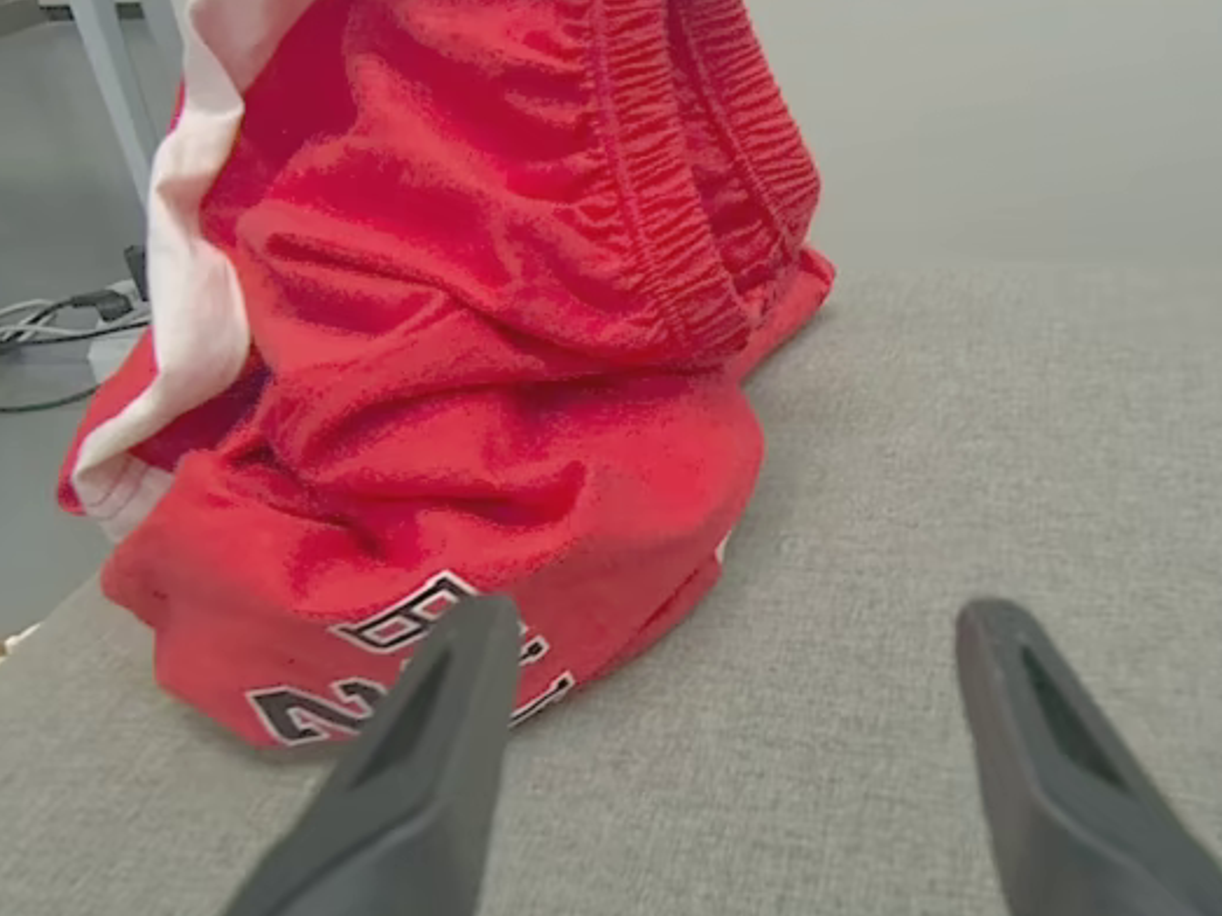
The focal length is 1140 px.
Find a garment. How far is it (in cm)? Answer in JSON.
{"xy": [482, 267], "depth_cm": 25.3}
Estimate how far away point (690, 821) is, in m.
0.227
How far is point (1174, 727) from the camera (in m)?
0.233
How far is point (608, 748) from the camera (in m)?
0.245
